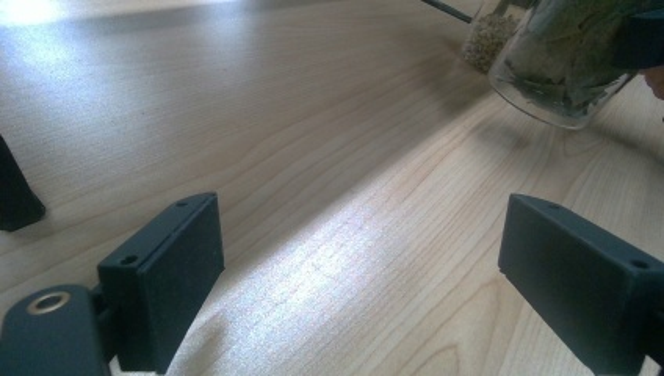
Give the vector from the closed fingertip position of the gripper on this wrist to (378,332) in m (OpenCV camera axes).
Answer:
(0.007, 0.046, 0.009)

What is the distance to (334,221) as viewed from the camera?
15.3cm

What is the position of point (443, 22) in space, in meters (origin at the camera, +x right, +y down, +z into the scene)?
(0.125, -0.181, 0.370)

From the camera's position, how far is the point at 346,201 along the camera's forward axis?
0.163 metres

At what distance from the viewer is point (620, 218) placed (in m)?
0.197

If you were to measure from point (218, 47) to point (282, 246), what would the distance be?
168 millimetres

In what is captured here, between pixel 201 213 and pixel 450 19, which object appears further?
pixel 450 19

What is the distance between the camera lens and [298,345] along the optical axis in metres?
0.113

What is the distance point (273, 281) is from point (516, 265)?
0.269 ft

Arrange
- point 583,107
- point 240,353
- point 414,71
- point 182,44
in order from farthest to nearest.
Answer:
point 414,71 → point 182,44 → point 583,107 → point 240,353

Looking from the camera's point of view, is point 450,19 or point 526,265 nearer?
point 526,265

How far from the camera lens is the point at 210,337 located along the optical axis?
4.30 inches

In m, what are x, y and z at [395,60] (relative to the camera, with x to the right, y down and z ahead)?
(0.054, -0.105, 0.280)

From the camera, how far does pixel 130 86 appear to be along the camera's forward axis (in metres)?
0.188

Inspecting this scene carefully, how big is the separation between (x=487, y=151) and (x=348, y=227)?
0.121m

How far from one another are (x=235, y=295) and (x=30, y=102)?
0.145 meters

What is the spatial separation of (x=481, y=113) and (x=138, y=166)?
226mm

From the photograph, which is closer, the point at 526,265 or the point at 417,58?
the point at 526,265

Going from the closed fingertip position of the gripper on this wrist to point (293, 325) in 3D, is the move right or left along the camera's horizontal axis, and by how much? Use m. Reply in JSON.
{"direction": "left", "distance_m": 0.023}

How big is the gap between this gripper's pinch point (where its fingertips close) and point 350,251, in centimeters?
3.7

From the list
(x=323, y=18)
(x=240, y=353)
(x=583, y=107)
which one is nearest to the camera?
(x=240, y=353)

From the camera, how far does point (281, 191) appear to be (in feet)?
0.520

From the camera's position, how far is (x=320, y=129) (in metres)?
0.197

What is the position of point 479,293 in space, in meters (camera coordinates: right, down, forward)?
(0.063, 0.045, 0.141)

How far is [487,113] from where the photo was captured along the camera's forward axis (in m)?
0.252

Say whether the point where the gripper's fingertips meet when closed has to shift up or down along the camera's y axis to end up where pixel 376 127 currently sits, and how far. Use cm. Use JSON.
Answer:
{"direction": "up", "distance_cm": 4.4}

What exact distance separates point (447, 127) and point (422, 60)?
94 millimetres
